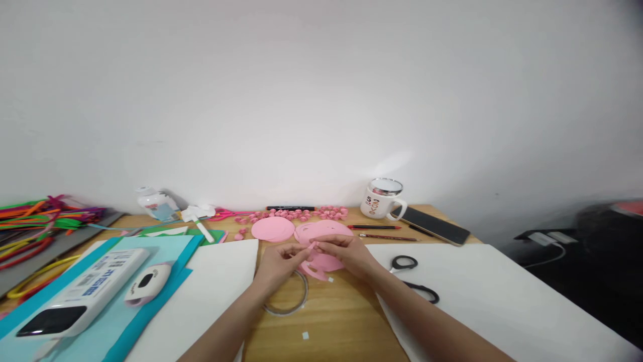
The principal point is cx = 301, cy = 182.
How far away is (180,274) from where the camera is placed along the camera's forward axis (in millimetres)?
298

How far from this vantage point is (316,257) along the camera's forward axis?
33.8 cm

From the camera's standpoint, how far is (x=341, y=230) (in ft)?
1.34

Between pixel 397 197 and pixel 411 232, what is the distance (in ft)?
0.41

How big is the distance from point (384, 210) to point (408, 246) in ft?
0.37

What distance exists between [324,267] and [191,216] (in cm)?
39.1

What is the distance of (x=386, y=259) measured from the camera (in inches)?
12.72

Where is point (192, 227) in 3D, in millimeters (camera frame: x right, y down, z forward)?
(-282, 154, 415)

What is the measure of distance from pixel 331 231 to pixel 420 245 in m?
0.20

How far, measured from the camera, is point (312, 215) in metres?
0.46

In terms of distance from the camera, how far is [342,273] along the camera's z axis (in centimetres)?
30.8

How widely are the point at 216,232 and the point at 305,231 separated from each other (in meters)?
0.22

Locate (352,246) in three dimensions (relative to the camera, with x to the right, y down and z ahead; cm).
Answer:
(9.5, 15.7, 29.3)

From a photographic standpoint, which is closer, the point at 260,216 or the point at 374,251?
the point at 374,251

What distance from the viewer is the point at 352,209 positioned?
0.48 metres

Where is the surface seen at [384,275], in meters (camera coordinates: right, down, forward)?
(0.132, 0.193, 0.250)

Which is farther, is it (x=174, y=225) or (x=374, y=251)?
(x=174, y=225)

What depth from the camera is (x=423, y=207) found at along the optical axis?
0.49 metres

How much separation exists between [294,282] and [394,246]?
23.4 centimetres

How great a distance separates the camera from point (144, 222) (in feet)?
1.49
